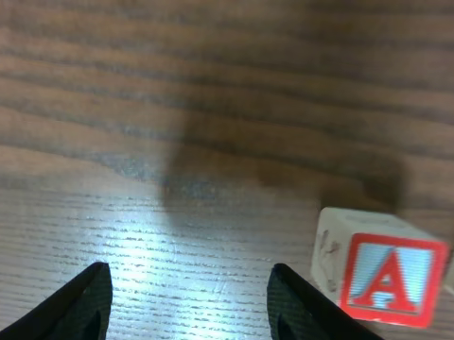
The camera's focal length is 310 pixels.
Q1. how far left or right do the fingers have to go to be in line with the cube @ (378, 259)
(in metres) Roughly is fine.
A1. Looks like 0.06 metres right.

